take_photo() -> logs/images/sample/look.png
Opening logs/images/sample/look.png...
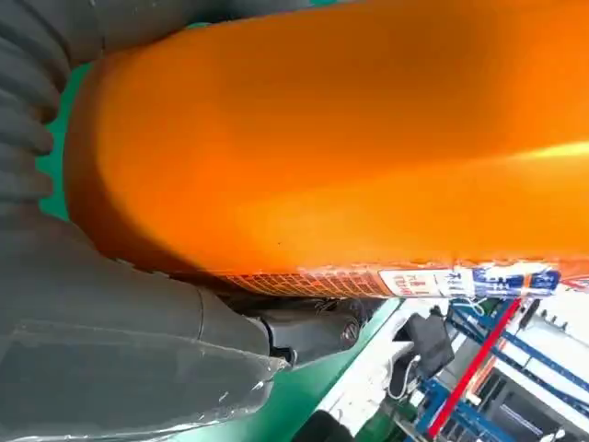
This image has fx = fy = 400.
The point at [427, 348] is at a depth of 95.9 cm.
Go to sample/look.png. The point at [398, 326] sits 93.3 cm from the camera.
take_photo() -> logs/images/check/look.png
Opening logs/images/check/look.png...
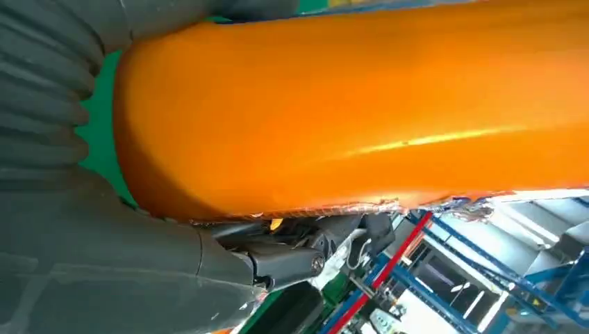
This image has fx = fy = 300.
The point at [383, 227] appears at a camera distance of 103.2 cm.
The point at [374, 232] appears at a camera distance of 103.0 cm.
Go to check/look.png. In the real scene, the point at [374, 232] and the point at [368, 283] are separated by 152.6 cm, point to point.
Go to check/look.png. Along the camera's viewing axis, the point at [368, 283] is 235.8 cm out.
